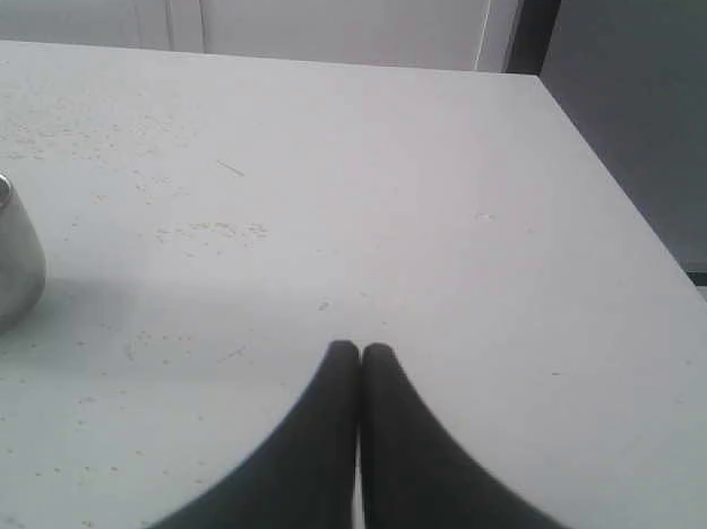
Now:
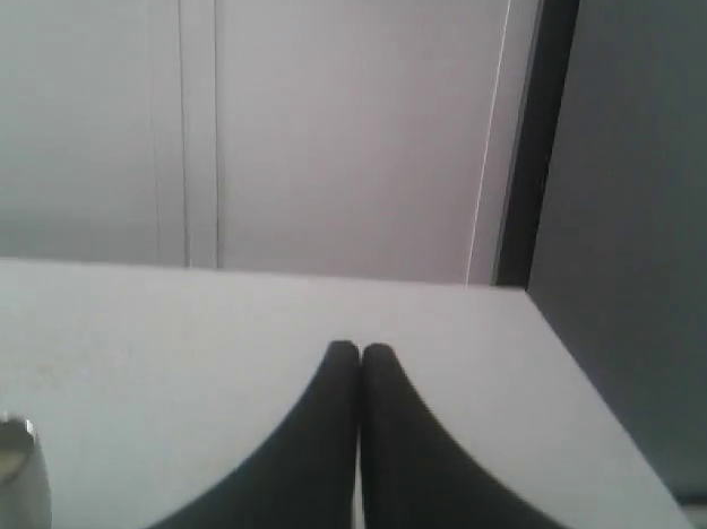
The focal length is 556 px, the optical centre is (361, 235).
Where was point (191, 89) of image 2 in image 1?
out of view
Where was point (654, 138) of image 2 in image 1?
out of view
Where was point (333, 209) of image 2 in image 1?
out of view
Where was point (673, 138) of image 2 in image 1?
out of view
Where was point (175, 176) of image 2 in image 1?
out of view
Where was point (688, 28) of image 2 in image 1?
out of view
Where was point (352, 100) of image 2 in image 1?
out of view
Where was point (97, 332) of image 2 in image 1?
[67, 106]
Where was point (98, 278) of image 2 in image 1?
[62, 52]
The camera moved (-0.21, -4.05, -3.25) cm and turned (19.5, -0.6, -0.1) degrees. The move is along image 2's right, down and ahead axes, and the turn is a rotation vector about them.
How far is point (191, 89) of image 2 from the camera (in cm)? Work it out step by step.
In image 1: out of view, so can't triangulate
Depth by eye ≈ 101.4 cm
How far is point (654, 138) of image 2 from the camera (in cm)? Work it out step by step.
In image 1: out of view, so can't triangulate
Depth by eye ≈ 61.9 cm
